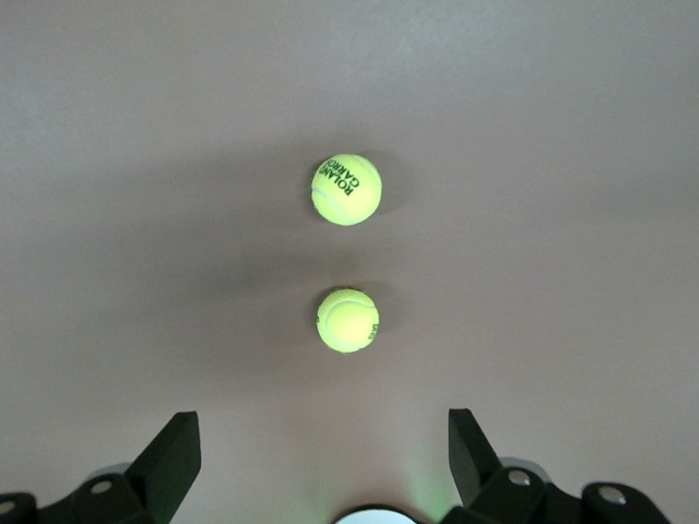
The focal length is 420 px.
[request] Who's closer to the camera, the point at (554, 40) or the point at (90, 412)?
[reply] point at (554, 40)
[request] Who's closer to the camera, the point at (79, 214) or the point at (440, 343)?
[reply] point at (79, 214)
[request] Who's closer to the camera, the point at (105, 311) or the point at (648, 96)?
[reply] point at (648, 96)
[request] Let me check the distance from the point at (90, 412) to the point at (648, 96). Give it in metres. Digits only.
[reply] 0.73
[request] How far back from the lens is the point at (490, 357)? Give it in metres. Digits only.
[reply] 0.52
